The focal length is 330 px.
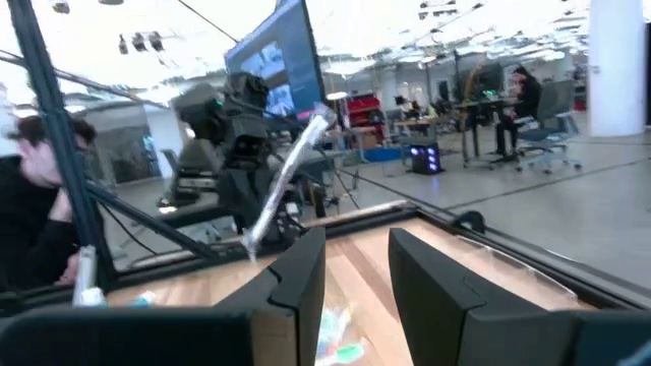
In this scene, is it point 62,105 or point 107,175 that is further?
point 107,175

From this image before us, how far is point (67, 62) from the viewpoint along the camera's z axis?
4.187m

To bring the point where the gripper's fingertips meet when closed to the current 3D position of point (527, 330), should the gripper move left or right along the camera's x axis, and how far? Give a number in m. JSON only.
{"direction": "right", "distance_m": 0.016}

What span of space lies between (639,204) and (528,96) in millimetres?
1890

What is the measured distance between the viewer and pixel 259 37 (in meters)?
1.260

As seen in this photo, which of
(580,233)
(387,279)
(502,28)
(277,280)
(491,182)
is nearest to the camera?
(277,280)

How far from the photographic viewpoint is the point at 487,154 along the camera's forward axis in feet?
16.637

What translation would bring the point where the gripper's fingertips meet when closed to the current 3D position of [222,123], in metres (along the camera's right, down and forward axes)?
(-0.162, -0.106, 0.371)

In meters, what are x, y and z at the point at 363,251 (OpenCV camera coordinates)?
(0.079, 0.141, 0.684)

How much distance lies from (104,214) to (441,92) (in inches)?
211.17

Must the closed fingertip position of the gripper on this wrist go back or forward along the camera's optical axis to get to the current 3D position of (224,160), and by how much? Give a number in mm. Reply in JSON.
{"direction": "forward", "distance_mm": 350}

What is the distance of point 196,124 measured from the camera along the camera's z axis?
0.476 m

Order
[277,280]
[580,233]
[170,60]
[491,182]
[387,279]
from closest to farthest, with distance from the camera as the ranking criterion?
[277,280] < [387,279] < [580,233] < [491,182] < [170,60]

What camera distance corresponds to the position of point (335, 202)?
427.0cm

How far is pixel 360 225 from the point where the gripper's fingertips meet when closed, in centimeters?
70.9

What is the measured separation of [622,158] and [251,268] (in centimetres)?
521.1

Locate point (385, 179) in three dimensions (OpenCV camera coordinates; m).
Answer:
(0.910, -0.063, 5.066)

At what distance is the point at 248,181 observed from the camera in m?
0.458

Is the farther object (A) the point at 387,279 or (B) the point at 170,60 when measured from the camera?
(B) the point at 170,60

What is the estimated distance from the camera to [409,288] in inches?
3.32

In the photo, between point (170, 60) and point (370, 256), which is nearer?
point (370, 256)

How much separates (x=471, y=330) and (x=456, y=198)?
12.651 feet

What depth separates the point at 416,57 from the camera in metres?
5.251

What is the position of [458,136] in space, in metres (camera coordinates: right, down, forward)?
(2.157, -0.762, 5.346)

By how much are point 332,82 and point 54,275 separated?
4902mm

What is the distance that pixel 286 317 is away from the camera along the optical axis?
5.2 cm

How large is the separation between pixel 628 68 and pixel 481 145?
209.7cm
